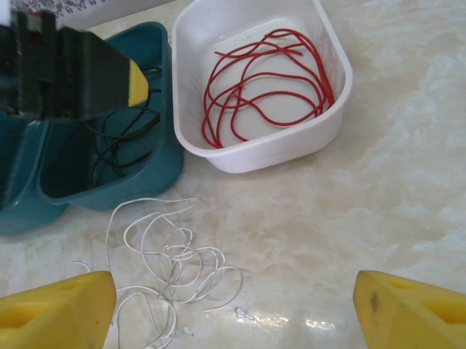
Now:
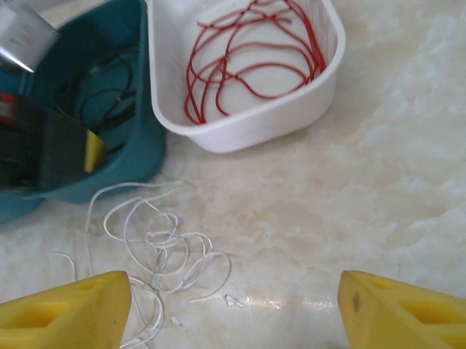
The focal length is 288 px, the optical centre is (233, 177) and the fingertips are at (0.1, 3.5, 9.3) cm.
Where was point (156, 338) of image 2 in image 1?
[168, 347]
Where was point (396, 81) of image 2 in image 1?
[398, 114]
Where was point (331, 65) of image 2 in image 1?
[340, 99]
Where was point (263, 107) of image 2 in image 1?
[276, 135]
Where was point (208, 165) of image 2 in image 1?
[222, 184]
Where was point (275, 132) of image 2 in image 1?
[286, 157]
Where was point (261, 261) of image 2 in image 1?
[270, 276]
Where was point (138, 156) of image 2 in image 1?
[158, 173]
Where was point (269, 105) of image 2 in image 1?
[282, 133]
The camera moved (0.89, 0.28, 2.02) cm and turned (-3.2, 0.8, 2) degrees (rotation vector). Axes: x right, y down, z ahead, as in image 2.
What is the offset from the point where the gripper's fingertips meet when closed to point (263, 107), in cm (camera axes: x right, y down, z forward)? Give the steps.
Match in image 1: (276, 135)
Lens distortion: small
Without the rotation = (276, 135) rotated by (3.2, -0.8, -2) degrees = (271, 117)
Shift in y = 117 - 107 = 10 px
Pixels from centre = 117 - 177 = -60 px
Depth = (focal length * move down - pixels from centre * move ahead) / shift = (288 * 0.28 - (-60) * 2.02) / 10 = (80.64 - (-121.2)) / 10 = 201.84 / 10 = 20.2 cm
Right of the camera = (x - centre x) * depth / focal length = (263 - 233) * 20.2 / 288 = 2.1 cm
Down from the camera = (y - centre y) * depth / focal length = (107 - 177) * 20.2 / 288 = -4.9 cm
Offset = (right, down, depth) - fingertips = (2.1, -4.9, 20.2) - (0.1, 3.5, 9.3) = (2.0, -8.4, 10.9) cm
Would the fingertips close on that exact spot? no
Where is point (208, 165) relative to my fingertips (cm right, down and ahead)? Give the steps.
Match in image 1: (222, 184)
Lens distortion: small
Without the rotation = (222, 184) rotated by (3.2, -0.8, -2) degrees = (218, 168)
Shift in x = 218 - 208 = 10 px
Pixels from centre = 218 - 233 = -15 px
Depth = (focal length * move right - pixels from centre * move ahead) / shift = (288 * 0.89 - (-15) * 2.02) / 10 = (256.32 - (-30.3)) / 10 = 286.62 / 10 = 28.7 cm
Right of the camera = (x - centre x) * depth / focal length = (208 - 233) * 28.7 / 288 = -2.5 cm
Down from the camera = (y - centre y) * depth / focal length = (165 - 177) * 28.7 / 288 = -1.2 cm
Offset = (right, down, depth) - fingertips = (-2.5, -1.2, 28.7) - (0.1, 3.5, 9.3) = (-2.6, -4.7, 19.4) cm
Would the fingertips close on that exact spot? no
